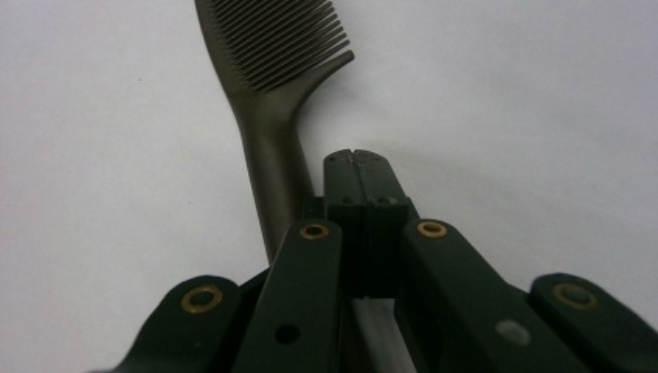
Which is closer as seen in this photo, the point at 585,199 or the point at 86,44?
the point at 585,199

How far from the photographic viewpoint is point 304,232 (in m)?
0.071

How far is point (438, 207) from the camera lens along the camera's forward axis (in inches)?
4.04

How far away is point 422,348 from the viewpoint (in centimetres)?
6.8

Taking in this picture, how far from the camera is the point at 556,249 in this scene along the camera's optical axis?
0.306ft

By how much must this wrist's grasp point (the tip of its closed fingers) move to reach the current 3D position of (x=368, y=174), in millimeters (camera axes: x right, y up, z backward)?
(2, 9, 25)

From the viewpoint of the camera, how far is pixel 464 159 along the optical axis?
103 millimetres

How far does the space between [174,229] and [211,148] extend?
32 mm

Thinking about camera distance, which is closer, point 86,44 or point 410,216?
point 410,216

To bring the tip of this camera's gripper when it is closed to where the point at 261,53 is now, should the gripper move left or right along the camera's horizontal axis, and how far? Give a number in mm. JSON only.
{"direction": "left", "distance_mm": 28}

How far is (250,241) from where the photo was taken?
11.5cm

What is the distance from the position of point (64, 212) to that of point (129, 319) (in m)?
0.054

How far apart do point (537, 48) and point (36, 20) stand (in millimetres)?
214

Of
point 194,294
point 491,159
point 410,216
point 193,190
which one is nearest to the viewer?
point 194,294

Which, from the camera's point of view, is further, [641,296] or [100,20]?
[100,20]

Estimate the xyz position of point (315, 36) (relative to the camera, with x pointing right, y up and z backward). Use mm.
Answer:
(-4, 44, -99)

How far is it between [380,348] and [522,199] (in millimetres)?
58

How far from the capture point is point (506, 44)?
107mm

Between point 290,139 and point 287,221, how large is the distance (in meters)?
0.023

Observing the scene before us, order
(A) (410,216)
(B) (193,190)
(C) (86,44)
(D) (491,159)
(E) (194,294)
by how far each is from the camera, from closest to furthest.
1. (E) (194,294)
2. (A) (410,216)
3. (D) (491,159)
4. (B) (193,190)
5. (C) (86,44)

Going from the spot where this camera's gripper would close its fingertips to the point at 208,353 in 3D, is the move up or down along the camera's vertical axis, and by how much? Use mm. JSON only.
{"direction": "down", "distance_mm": 17}

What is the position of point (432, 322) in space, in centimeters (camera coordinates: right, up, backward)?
(2.0, -2.6, -6.4)

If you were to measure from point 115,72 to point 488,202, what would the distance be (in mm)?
154

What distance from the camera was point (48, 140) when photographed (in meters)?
0.145

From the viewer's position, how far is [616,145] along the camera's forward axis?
95mm

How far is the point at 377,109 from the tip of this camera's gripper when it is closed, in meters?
0.033

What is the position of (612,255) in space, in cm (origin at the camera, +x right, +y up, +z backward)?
(7.6, -1.9, -9.0)
